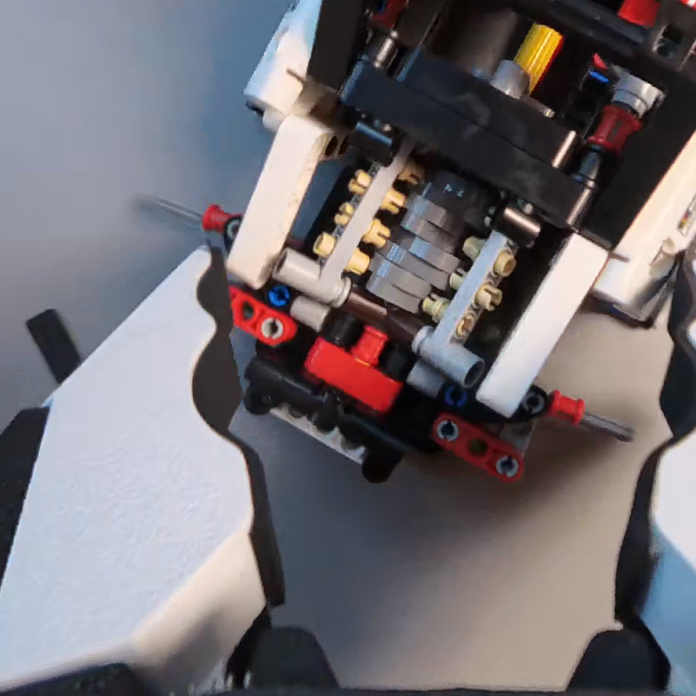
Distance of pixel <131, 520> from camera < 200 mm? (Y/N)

Y

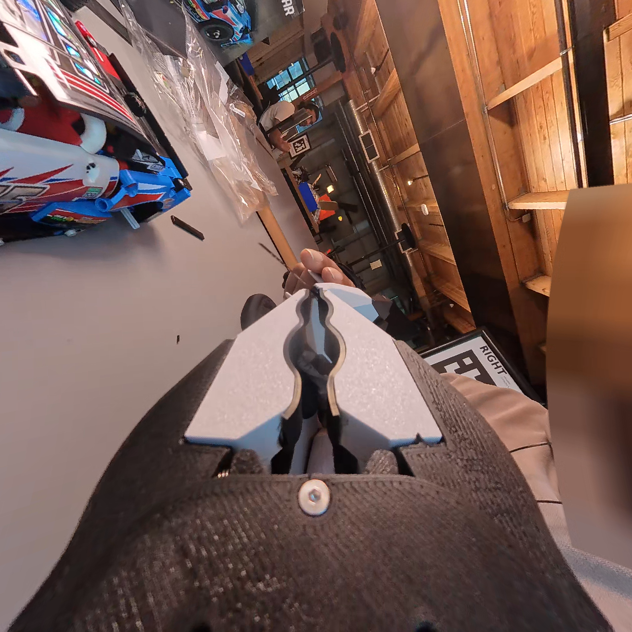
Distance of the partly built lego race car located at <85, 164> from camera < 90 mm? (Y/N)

N

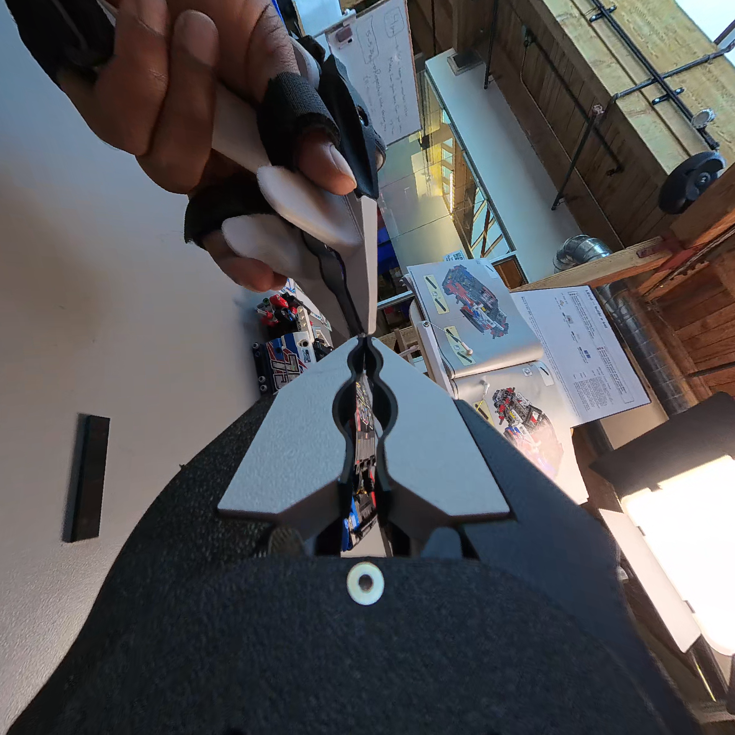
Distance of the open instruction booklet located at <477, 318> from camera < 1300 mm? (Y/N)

Y

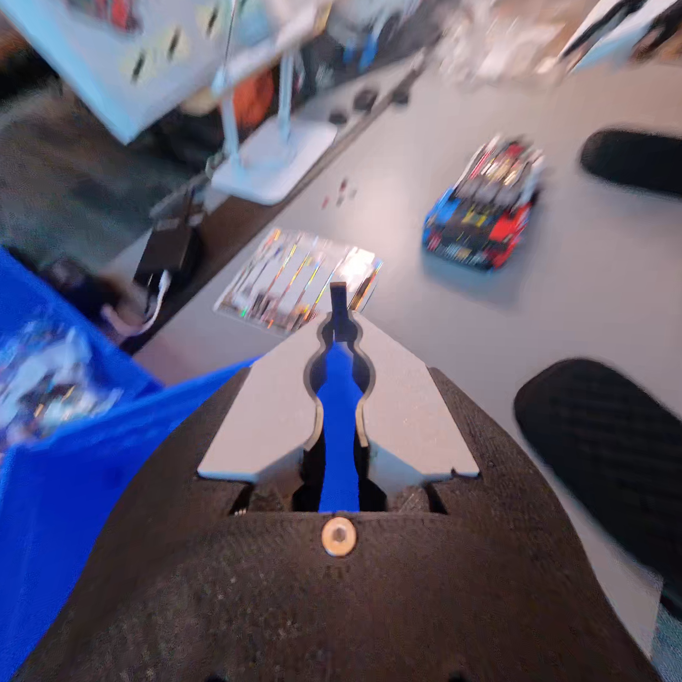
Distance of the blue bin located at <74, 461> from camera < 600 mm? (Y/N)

Y

